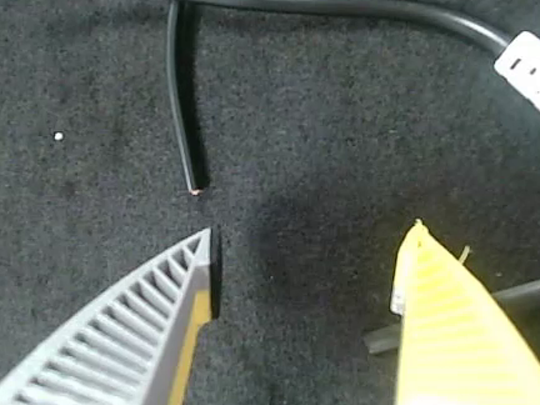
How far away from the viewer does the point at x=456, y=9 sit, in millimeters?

roughly 121 mm

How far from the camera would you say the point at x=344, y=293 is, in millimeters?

roughly 131 mm

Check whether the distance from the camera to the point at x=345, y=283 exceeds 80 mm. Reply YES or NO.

YES

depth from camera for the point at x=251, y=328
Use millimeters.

roughly 137 mm

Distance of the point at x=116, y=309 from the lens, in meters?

roughly 0.100 m

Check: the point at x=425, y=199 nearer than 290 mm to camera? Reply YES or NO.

YES

